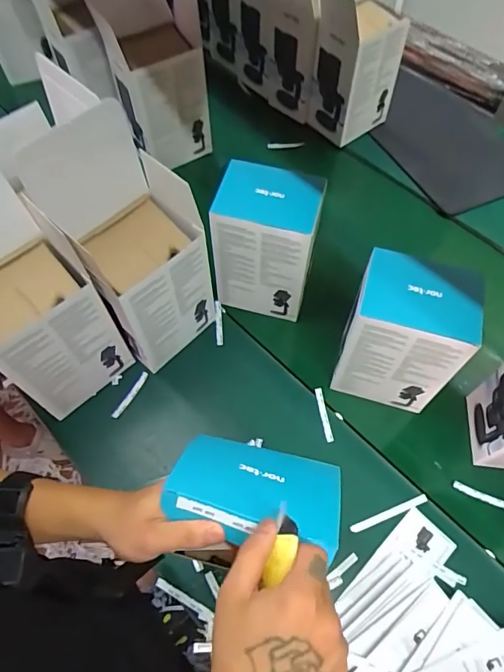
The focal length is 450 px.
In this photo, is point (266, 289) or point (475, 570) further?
point (266, 289)

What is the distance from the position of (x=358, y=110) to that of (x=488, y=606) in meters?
0.968

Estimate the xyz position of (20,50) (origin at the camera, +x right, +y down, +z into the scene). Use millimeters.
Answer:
(-526, -650, 1043)

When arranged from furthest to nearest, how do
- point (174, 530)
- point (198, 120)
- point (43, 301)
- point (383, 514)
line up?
point (198, 120) → point (383, 514) → point (43, 301) → point (174, 530)

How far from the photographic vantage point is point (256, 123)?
1.122m

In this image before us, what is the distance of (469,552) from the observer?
0.619 metres

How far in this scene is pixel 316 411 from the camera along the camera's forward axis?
0.723 meters

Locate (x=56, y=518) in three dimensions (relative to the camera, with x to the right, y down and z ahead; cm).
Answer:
(-16.4, 15.3, 37.7)

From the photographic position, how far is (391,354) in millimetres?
601

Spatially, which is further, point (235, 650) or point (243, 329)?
point (243, 329)

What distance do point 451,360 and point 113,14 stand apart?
0.912m

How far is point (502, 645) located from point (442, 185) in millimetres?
961

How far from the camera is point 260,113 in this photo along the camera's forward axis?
1.141 m

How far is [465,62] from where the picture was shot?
4.579 feet

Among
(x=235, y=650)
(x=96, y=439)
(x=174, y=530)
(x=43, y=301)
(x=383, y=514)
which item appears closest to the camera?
(x=235, y=650)

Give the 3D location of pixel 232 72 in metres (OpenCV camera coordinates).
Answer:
(-0.050, -0.684, 1.175)

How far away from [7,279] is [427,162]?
0.994 meters

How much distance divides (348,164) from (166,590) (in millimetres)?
928

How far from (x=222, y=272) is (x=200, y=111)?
412mm

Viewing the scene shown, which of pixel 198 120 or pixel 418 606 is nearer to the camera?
pixel 418 606

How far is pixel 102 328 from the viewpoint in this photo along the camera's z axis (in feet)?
2.087

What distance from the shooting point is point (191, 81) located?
34.37 inches

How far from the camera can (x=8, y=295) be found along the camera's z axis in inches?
21.96
